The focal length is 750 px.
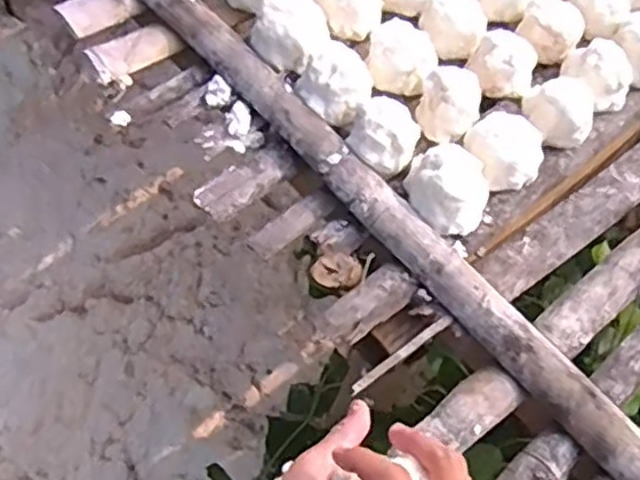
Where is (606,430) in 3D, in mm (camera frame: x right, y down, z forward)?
(234, 156, 599)

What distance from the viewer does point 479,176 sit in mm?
698

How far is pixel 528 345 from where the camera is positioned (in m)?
0.63

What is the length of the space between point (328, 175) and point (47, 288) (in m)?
0.80

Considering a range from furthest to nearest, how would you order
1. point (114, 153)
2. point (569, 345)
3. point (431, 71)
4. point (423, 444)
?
point (114, 153) → point (431, 71) → point (569, 345) → point (423, 444)

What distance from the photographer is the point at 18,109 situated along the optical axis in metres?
1.49

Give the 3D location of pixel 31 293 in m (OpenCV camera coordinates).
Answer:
(-0.495, 0.091, 1.315)

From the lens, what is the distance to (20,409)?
4.108 feet

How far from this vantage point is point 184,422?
3.954 feet

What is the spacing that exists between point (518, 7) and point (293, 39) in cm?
26.5

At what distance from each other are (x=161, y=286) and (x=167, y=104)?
582mm

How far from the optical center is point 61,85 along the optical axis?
1484 mm

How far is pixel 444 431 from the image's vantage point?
23.67 inches

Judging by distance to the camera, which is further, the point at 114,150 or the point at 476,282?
the point at 114,150

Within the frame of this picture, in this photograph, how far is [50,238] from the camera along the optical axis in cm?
134.0

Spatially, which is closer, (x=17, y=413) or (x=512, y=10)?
(x=512, y=10)

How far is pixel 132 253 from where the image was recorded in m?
1.32

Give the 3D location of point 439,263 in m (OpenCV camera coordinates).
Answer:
(0.106, 0.021, 0.657)

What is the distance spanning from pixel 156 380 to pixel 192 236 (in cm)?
25.1

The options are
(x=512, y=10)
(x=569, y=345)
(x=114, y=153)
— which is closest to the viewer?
(x=569, y=345)

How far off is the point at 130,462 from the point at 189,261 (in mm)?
334

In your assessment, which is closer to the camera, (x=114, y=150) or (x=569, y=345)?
(x=569, y=345)

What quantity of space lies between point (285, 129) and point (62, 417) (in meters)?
0.75
